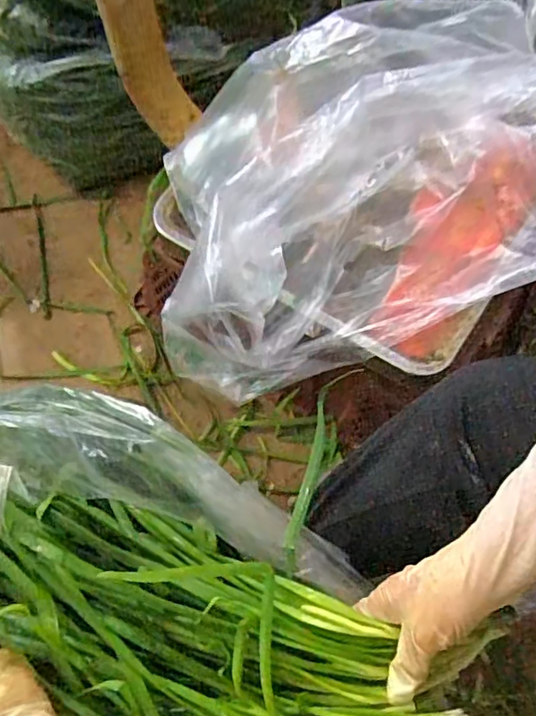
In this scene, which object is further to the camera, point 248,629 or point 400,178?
point 400,178

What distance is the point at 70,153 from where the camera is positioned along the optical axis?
2.969 feet

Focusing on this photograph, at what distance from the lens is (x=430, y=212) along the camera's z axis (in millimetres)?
573

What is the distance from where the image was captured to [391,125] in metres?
0.586

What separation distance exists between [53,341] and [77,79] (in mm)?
333

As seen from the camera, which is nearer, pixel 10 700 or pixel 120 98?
pixel 10 700

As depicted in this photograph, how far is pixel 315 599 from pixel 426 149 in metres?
0.454

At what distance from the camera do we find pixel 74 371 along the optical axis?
815mm

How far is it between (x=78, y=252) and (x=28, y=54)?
9.58 inches

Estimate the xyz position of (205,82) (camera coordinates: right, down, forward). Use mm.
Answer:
(-80, -351, 865)

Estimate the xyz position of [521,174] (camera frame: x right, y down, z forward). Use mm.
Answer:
(250, -172, 607)

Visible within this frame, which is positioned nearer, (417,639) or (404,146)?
(417,639)

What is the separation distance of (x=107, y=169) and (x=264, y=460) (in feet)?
1.610

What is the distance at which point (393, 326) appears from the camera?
0.553m

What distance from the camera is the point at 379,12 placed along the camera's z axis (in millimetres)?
612

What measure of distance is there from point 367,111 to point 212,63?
1.214 feet

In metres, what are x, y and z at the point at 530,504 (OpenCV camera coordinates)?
(0.152, 0.086, 0.324)

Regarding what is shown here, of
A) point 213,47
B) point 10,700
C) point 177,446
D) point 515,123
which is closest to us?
point 10,700

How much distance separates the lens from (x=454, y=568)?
0.338 metres

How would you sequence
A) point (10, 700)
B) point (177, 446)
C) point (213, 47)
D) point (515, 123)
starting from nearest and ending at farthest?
point (10, 700) < point (177, 446) < point (515, 123) < point (213, 47)

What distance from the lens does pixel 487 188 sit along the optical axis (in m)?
0.611

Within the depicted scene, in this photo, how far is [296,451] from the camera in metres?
0.772

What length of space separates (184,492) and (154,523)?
0.032 meters
